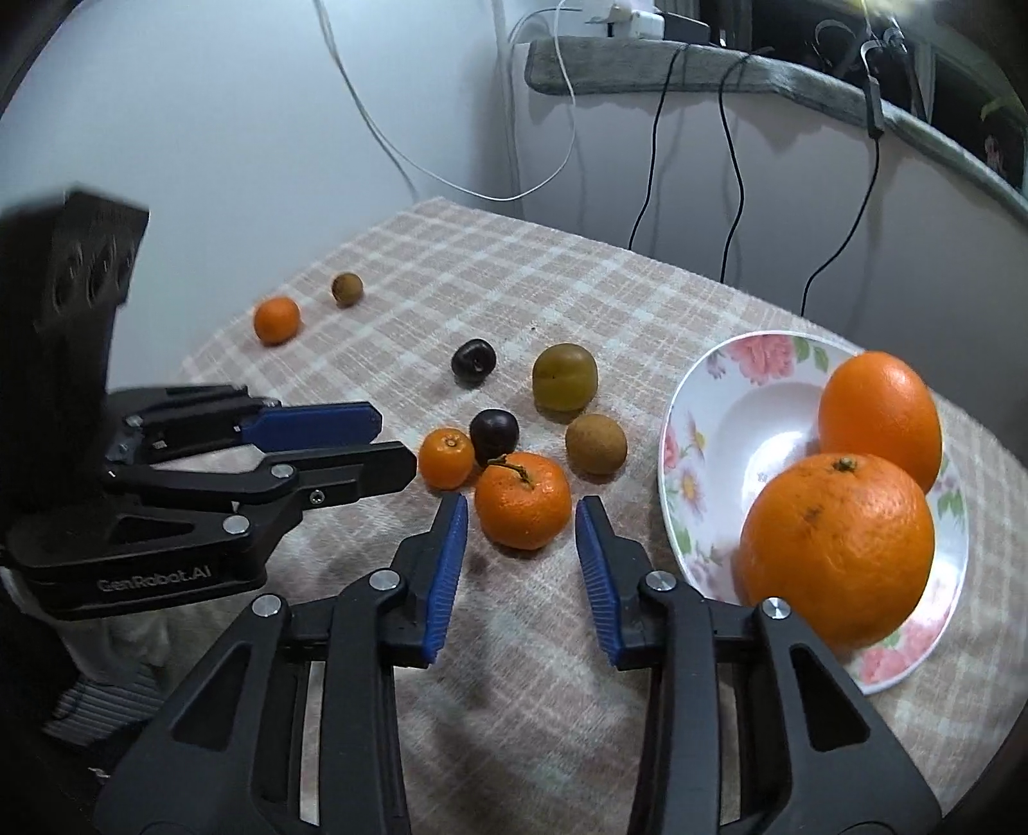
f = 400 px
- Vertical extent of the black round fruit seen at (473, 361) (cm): 2
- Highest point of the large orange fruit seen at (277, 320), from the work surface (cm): 3
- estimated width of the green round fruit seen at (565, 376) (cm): 3
